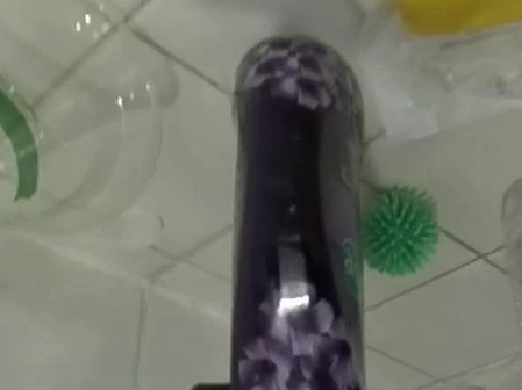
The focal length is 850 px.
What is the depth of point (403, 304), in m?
0.473
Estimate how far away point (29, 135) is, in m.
0.336
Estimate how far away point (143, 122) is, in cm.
33.7
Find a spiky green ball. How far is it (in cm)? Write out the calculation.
Pixel: (400, 231)
Edge pixels: (392, 187), (406, 274)
Apparent size = √((406 − 392)² + (274 − 187)²) = 88 px
Real size ≈ 3.9 cm
Depth = focal length × real size ÷ apparent size = 850 × 3.9 ÷ 88 = 37.7 cm
